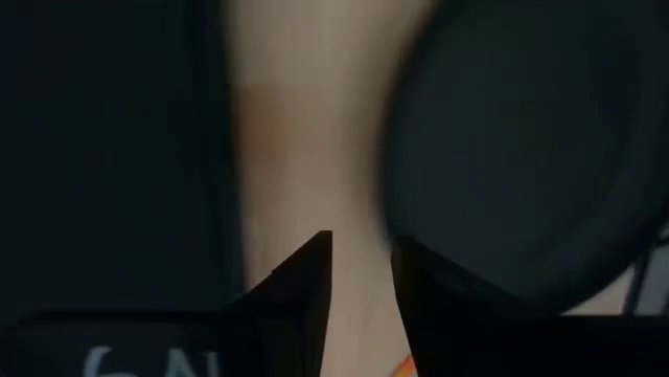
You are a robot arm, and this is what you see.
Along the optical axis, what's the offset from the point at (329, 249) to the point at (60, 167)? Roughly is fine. ~6 cm.
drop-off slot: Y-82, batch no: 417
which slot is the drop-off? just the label Y-82
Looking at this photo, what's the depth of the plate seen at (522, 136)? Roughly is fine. ~22 cm.
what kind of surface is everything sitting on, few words a light tan, wood-like surface
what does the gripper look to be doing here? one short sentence It's hovering open over a table with dark items on it, with nothing clearly in its grasp.
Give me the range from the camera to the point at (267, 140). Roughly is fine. ~17 cm.
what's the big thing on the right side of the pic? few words a dark round plate or shallow dish
